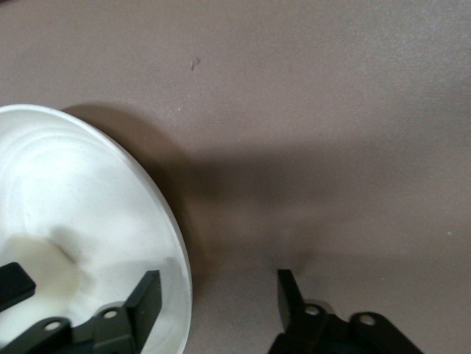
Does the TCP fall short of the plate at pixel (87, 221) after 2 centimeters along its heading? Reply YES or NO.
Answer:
YES
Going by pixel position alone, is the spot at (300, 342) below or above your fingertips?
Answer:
below
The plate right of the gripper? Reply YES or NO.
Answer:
NO
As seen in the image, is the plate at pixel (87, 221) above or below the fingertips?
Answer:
above
